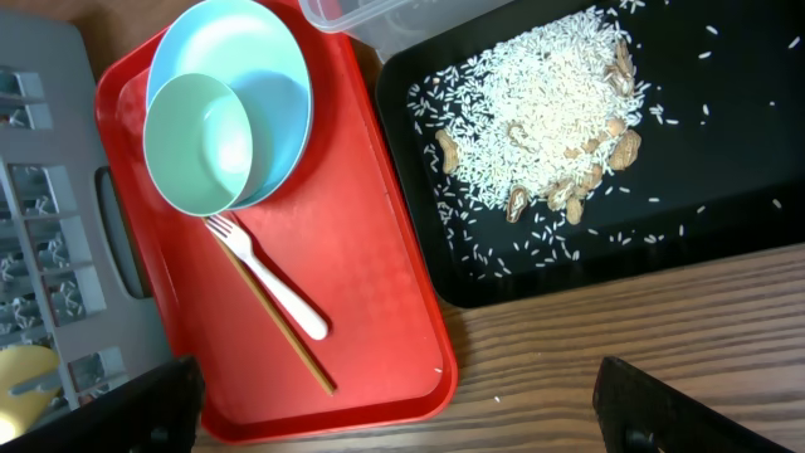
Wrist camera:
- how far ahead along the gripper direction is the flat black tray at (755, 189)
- Roughly 171 millimetres ahead of the tips.
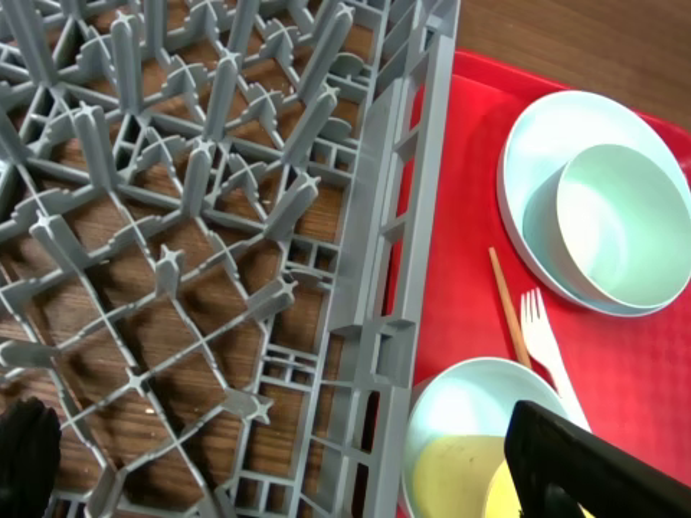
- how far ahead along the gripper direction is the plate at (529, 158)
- Roughly 295 millimetres ahead of the tips.
